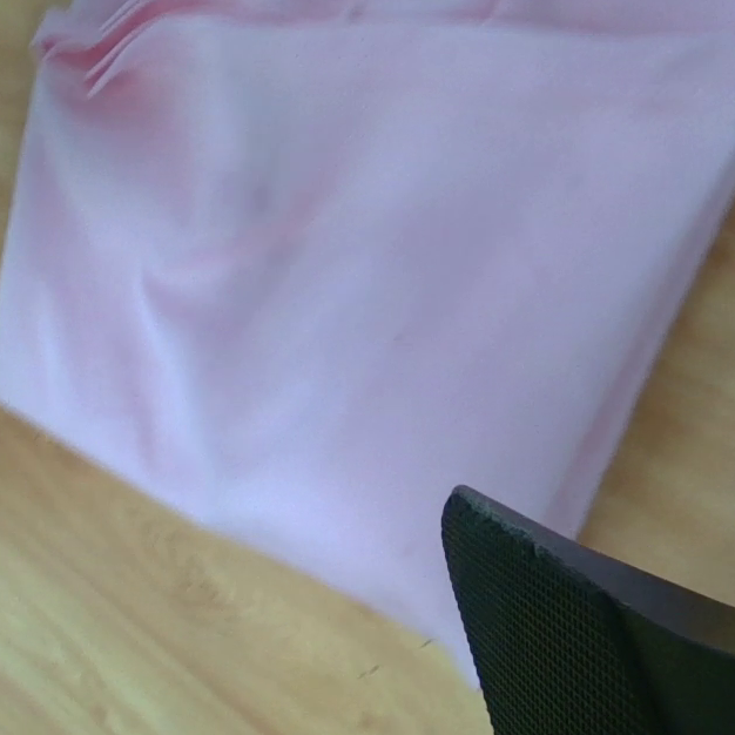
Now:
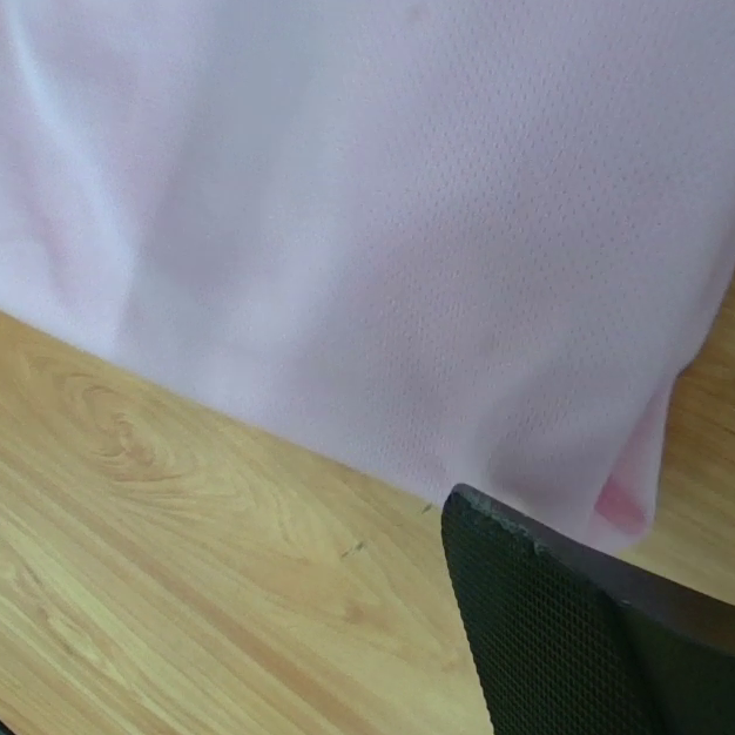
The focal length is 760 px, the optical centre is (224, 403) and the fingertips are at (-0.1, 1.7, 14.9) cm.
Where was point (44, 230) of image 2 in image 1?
[137, 412]
